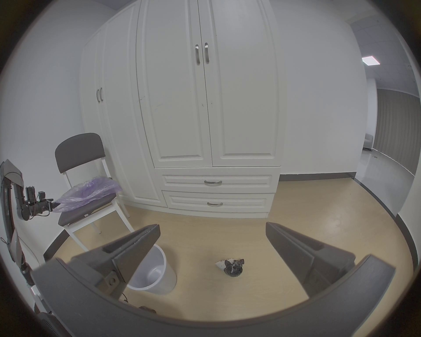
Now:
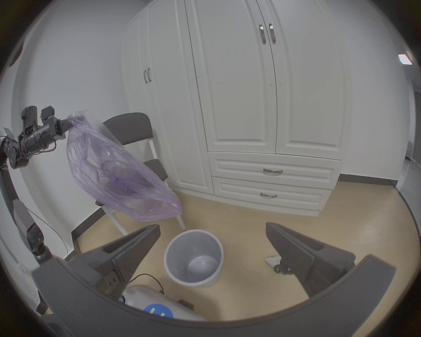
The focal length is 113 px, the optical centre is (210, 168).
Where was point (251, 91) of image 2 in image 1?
[185, 111]
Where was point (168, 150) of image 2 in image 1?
[120, 167]
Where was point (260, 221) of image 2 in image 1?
[211, 228]
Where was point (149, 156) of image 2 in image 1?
[104, 174]
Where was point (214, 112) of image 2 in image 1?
[155, 132]
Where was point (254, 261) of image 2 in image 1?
[207, 266]
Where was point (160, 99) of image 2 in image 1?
[110, 119]
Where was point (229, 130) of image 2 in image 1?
[169, 148]
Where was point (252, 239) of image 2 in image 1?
[204, 246]
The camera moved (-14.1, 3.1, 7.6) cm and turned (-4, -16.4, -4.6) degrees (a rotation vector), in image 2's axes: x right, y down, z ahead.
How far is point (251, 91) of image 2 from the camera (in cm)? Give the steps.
Same point in image 1: (185, 111)
Lens distortion: too large to triangulate
Depth ≈ 45.4 cm
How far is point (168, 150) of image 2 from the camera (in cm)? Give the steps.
Same point in image 1: (120, 167)
Lens distortion: too large to triangulate
Depth ≈ 87.8 cm
